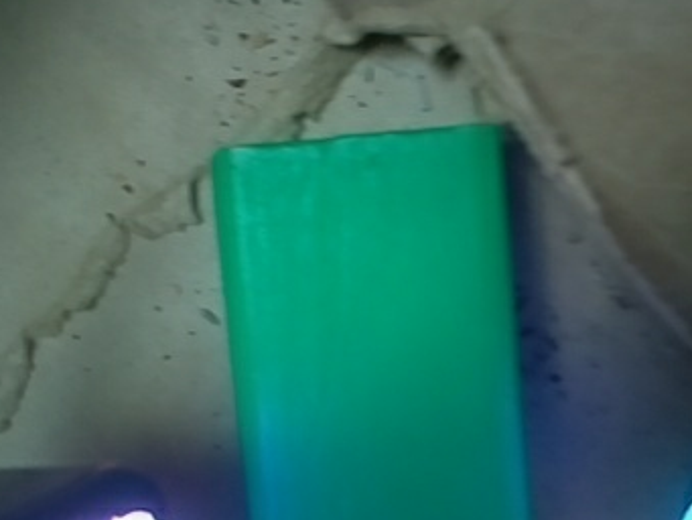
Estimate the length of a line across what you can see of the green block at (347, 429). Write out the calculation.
Real size ≈ 2.8 cm
Opposite edges: (241, 437), (519, 417)
Size in the image = √((519 − 241)² + (437 − 417)²) = 279 px
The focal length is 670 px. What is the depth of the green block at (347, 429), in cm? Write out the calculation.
Distance = focal length × real size ÷ size in the image = 670 × 2.8 ÷ 279 = 6.7 cm
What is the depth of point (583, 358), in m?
0.075
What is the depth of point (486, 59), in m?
0.073
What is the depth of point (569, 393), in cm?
7.6
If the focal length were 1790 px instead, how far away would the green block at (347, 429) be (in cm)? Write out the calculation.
Distance = focal length × real size ÷ size in the image = 1790 × 2.8 ÷ 279 = 18.0 cm
